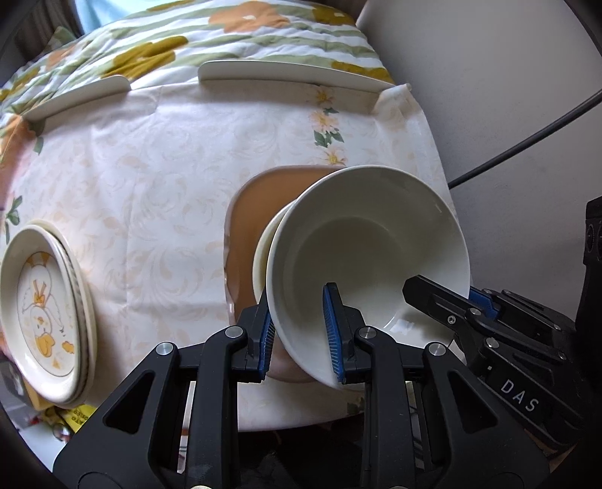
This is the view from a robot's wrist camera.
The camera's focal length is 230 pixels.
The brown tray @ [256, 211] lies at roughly 14.3 centimetres from the camera.
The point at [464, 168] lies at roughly 53.6 centimetres from the camera.
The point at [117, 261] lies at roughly 16.2 centimetres from the camera.
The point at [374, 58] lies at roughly 61.3 centimetres from the camera.
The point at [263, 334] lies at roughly 7.8 centimetres from the camera.
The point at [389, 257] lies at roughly 14.1 centimetres from the camera.
